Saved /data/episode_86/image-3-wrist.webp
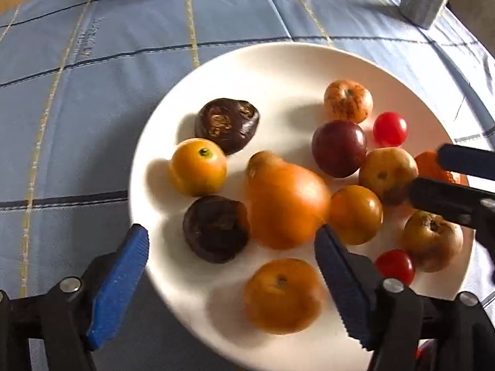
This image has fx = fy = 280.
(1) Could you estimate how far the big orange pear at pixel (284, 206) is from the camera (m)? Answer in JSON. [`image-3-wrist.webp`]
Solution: {"value_m": 0.148}
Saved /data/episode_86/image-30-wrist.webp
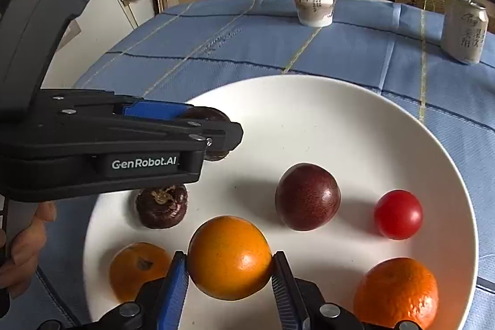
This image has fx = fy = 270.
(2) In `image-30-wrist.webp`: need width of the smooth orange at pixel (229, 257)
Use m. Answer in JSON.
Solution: {"value_m": 0.035}
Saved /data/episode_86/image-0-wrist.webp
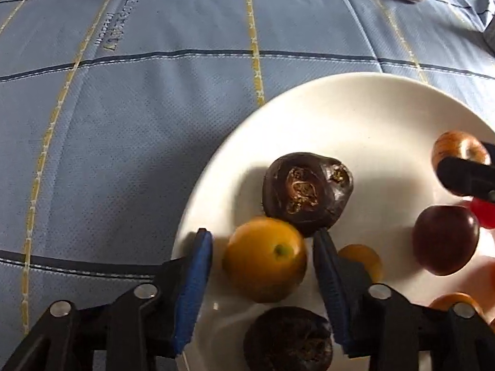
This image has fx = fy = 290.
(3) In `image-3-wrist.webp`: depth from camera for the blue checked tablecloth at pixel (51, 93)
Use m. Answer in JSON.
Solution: {"value_m": 0.252}
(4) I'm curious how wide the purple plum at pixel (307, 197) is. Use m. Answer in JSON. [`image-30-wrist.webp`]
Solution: {"value_m": 0.039}
